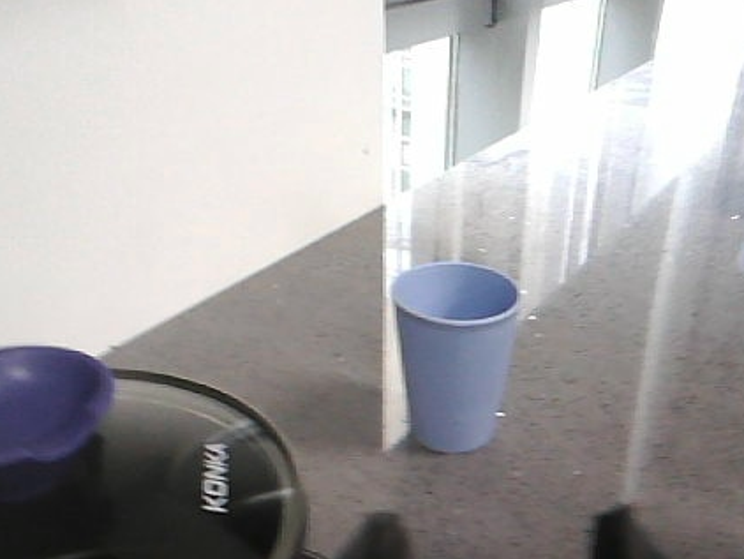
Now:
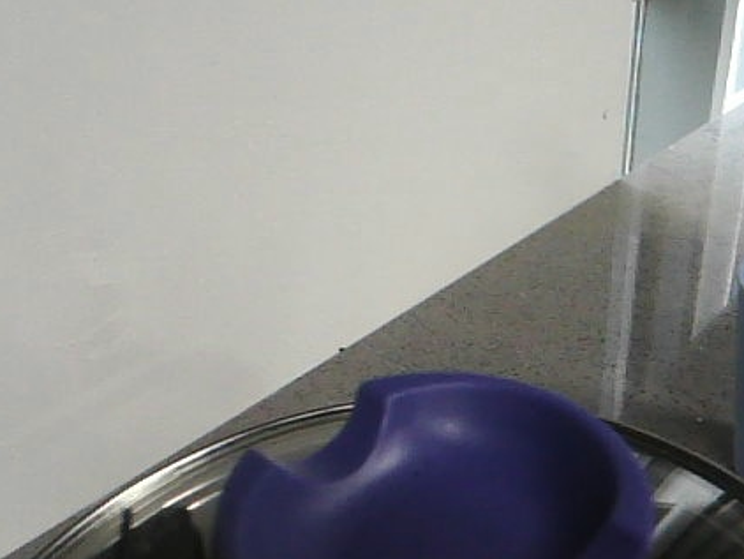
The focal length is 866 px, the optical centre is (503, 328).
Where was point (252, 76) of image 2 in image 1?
[16, 133]
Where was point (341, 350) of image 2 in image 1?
[111, 347]
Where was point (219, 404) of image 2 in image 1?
out of view
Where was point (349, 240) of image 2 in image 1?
[116, 258]
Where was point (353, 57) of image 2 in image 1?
[109, 114]
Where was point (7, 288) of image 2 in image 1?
out of view
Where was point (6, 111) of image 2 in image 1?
out of view
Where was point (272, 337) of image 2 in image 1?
[45, 337]
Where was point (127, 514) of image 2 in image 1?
out of view
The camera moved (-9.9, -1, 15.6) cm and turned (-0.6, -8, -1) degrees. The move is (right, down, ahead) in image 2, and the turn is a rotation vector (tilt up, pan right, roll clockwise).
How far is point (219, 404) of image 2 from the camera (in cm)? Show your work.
In image 1: out of view, so can't triangulate
Depth ≈ 45.8 cm
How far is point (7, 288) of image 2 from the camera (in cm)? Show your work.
In image 1: out of view, so can't triangulate
Depth ≈ 34.4 cm
